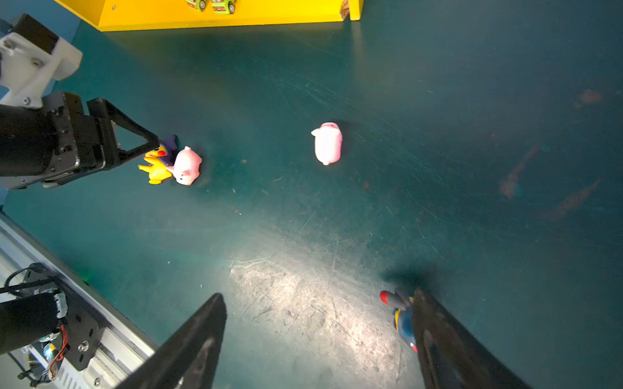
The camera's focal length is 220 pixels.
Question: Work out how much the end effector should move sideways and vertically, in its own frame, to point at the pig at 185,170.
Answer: Left 17.1 cm, then down 3.7 cm

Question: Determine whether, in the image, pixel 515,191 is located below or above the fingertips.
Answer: Above

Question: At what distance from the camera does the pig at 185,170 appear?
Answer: 29.7 cm

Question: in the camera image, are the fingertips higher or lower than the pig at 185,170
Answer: Lower

